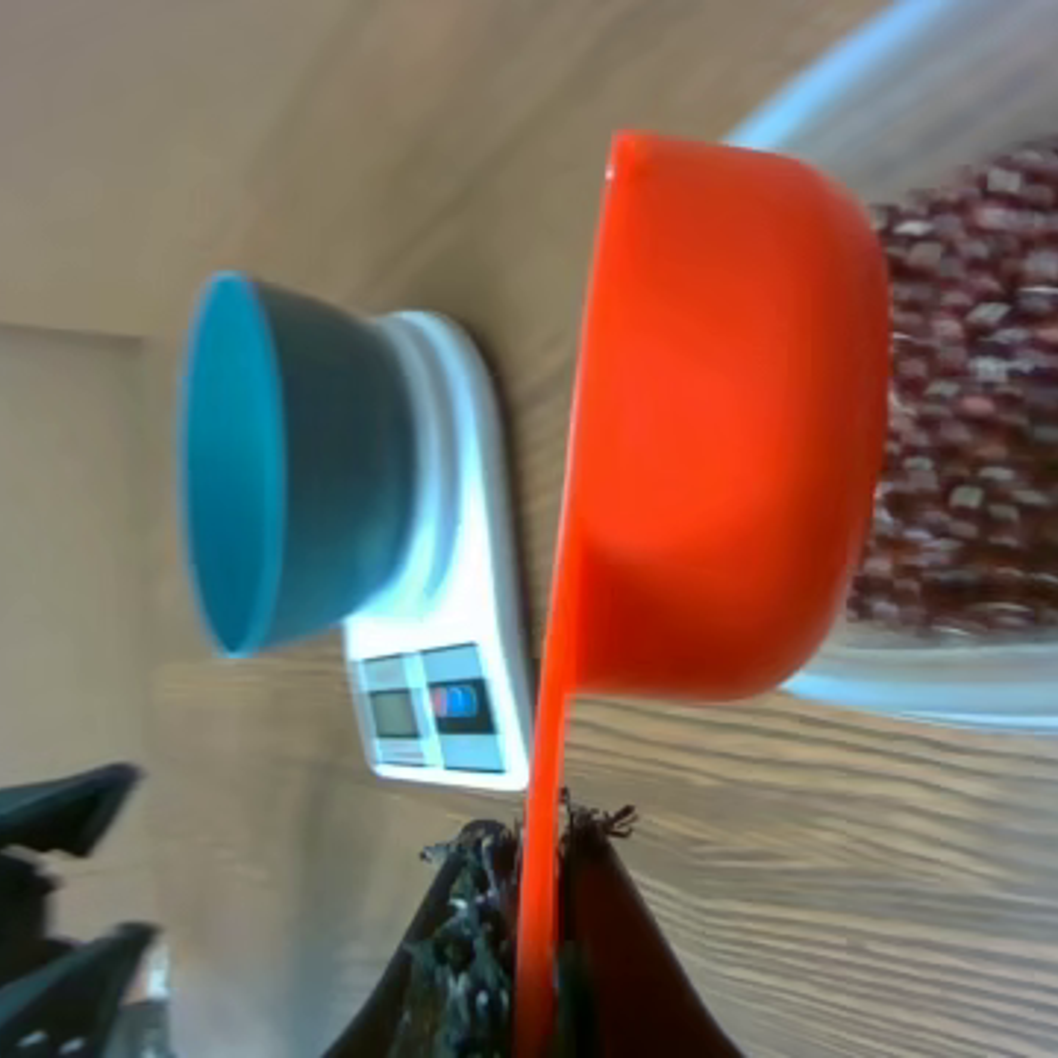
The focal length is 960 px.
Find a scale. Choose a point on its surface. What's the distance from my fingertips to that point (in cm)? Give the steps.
Where the fingertips would meet: pixel (554, 875), depth ≈ 9.5 cm
Scale: pixel (436, 633), depth ≈ 42.5 cm
Forward = object depth − fingertip depth = 42.5 − 9.5 = 33.0 cm
Right of the fingertips ≈ -5.3 cm
Down from the fingertips ≈ 1.4 cm
Distance = √(forward² + right² + down²) = √(33.0² + (-5.3)² + 1.4²) = 33.5 cm
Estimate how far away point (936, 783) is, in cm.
24.0
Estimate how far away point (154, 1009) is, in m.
1.082
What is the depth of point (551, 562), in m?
0.386
